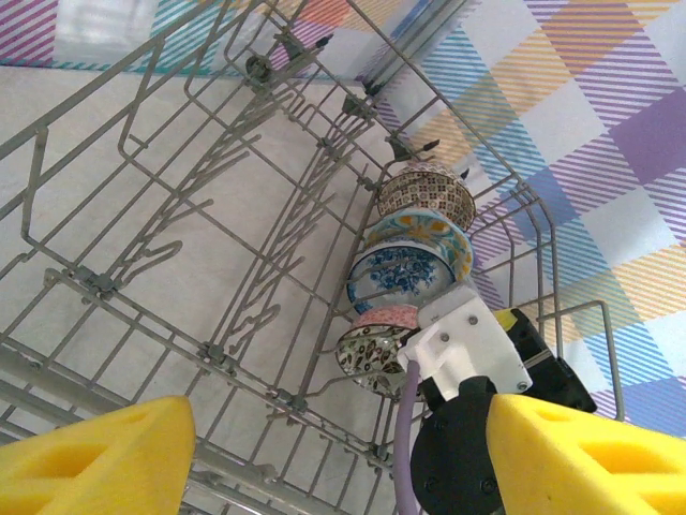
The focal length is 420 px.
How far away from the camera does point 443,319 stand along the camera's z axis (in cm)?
25.4

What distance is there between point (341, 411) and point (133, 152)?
330 millimetres

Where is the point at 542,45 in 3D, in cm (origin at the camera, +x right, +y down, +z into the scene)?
(29.3, -30.4, 59.4)

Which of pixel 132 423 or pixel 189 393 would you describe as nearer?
pixel 132 423

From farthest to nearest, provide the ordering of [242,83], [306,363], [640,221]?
[640,221]
[242,83]
[306,363]

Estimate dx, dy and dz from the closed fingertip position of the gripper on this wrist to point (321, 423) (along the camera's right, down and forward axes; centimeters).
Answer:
(-1.6, 12.5, 31.6)

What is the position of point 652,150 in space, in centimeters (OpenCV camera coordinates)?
(41.2, -14.1, 54.4)

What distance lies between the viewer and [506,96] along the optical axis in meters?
0.64

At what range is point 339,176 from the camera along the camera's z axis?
572mm

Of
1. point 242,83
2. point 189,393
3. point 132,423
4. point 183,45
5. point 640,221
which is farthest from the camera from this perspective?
point 640,221

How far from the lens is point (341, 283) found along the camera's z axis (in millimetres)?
480

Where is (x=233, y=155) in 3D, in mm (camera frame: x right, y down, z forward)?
(-119, -119, 484)

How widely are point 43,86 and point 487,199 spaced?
0.62 m

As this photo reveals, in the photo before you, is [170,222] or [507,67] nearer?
[170,222]

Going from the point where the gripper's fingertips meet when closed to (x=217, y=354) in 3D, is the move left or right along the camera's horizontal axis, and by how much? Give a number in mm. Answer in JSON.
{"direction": "left", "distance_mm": 104}

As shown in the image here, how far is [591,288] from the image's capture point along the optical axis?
63.7 centimetres

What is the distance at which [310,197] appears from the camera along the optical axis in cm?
51.3

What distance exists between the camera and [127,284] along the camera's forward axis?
354mm

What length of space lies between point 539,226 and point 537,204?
36mm

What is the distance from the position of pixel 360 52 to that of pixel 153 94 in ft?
1.19

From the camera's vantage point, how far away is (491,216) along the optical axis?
2.332 feet

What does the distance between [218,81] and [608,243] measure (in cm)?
58.2

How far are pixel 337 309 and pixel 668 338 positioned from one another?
1.593ft

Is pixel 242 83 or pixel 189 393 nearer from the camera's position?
pixel 189 393

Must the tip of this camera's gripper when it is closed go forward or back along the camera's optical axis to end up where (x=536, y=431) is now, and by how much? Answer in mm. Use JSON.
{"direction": "back", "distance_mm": 20}

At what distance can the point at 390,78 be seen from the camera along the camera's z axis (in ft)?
2.46

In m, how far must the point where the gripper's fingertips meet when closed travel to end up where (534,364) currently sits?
0.22
